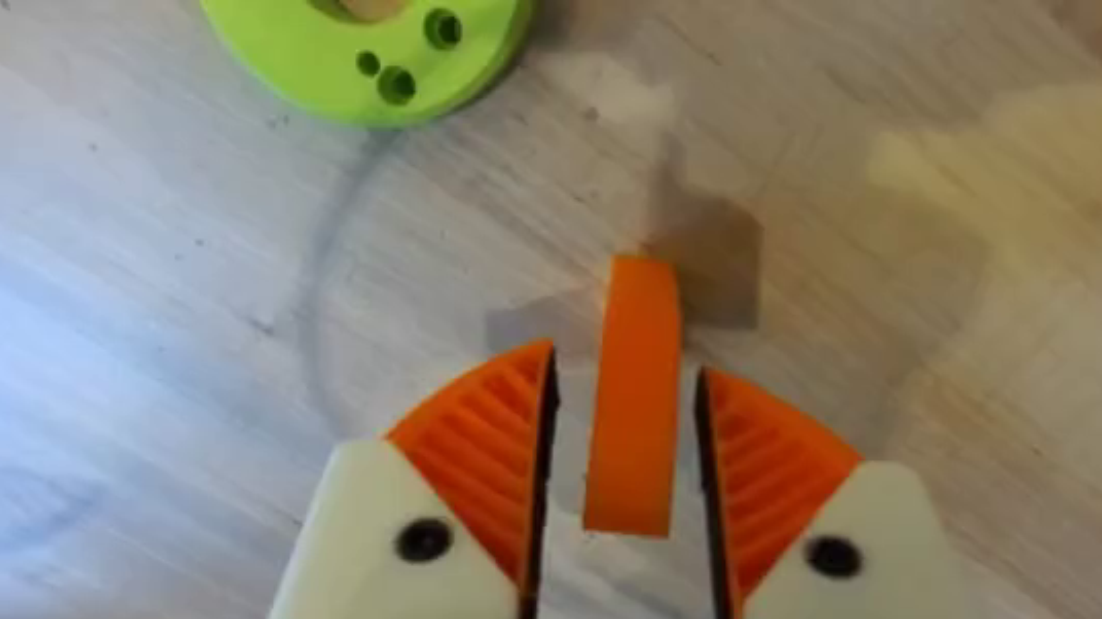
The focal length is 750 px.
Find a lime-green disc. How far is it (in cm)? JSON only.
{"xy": [385, 73], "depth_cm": 19.7}
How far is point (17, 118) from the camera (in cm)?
22.3
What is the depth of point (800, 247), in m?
0.230
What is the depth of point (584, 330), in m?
0.242
